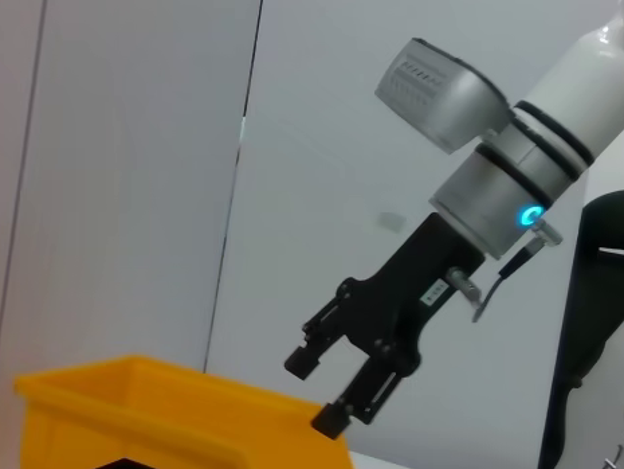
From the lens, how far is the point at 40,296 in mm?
655

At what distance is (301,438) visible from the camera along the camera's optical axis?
0.603 metres

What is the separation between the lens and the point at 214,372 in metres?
1.010

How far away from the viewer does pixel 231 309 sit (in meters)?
1.004

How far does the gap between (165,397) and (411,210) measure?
0.418m

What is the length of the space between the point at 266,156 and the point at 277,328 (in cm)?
21.0

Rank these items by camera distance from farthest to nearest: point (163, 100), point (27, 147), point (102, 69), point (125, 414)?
1. point (163, 100)
2. point (102, 69)
3. point (27, 147)
4. point (125, 414)

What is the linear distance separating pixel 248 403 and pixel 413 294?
16.3cm

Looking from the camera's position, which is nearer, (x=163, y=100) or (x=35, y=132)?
(x=35, y=132)

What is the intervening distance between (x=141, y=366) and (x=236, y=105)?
41.2cm

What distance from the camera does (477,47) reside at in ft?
3.091

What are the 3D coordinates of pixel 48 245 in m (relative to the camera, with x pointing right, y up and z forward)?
(-0.213, -0.009, 0.653)

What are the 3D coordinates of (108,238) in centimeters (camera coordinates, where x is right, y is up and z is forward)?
(-18.6, -0.4, 73.6)

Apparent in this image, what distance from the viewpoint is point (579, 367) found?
2.238 metres

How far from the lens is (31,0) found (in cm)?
58.3

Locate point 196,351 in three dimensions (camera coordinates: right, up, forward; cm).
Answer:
(-14.0, -14.2, 98.2)

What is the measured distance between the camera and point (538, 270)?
36.49 inches

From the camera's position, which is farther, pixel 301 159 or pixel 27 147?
pixel 301 159

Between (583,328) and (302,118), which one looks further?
(583,328)

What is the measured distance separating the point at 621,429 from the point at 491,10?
196.3 cm

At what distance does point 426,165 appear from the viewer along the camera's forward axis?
37.58 inches

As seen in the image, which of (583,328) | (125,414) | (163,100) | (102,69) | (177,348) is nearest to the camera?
(125,414)

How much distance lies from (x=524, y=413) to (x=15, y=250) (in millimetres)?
588
